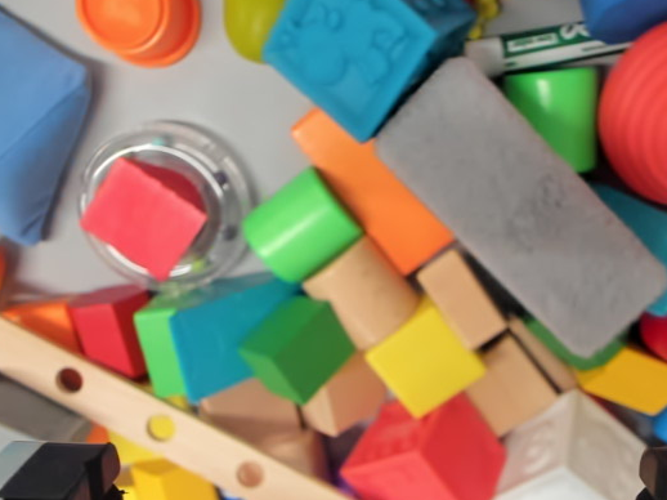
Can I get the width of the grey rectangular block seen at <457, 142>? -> 51 mm
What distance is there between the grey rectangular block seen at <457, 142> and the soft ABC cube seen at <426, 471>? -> 153 mm
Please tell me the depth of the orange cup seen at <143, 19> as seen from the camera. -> 284 mm
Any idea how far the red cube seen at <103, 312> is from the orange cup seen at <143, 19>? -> 136 mm
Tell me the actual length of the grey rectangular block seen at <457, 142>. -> 128 mm
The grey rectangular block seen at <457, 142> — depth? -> 257 mm
